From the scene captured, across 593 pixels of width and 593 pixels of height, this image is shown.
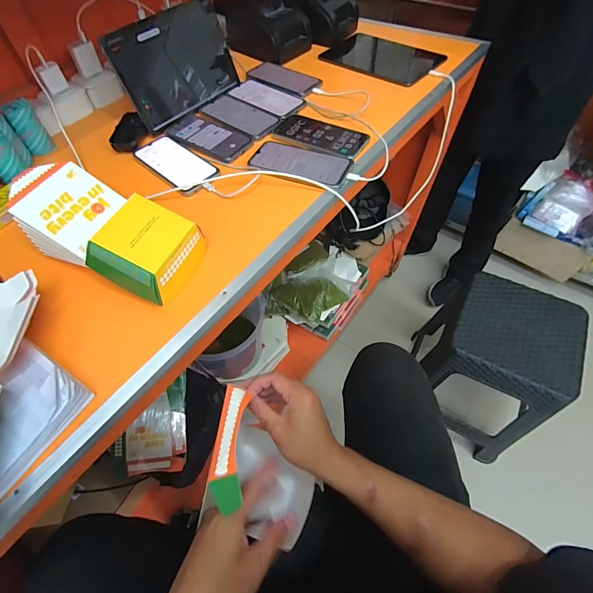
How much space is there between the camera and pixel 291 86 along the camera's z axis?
2.382 ft

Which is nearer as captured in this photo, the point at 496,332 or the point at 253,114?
the point at 253,114

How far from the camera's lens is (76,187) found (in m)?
0.438

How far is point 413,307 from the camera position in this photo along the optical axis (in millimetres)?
1373

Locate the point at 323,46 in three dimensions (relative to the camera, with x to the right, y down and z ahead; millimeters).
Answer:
(65, -619, 837)

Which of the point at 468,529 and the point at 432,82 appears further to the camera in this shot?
the point at 432,82

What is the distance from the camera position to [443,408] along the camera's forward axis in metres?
1.145

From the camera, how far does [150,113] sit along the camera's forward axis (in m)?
0.629

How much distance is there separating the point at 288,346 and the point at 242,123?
2.211ft

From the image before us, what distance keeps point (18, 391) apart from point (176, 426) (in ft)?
1.741

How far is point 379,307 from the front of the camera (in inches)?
55.02

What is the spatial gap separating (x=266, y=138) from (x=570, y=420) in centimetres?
133.6

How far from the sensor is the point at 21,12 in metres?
0.604

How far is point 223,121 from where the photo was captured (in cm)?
65.6

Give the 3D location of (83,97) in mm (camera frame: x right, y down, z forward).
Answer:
(-458, -427, 692)

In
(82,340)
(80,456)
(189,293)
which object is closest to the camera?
(80,456)

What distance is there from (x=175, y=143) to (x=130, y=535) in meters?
0.665

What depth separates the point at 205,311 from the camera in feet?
1.386

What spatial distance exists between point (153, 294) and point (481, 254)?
118.8 centimetres

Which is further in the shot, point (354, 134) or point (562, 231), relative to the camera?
point (562, 231)

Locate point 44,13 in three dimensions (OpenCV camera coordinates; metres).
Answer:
(-0.509, -0.570, 0.645)

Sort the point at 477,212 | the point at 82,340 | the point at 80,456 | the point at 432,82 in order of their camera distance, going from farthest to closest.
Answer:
1. the point at 477,212
2. the point at 432,82
3. the point at 82,340
4. the point at 80,456

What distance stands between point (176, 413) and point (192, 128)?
25.96 inches
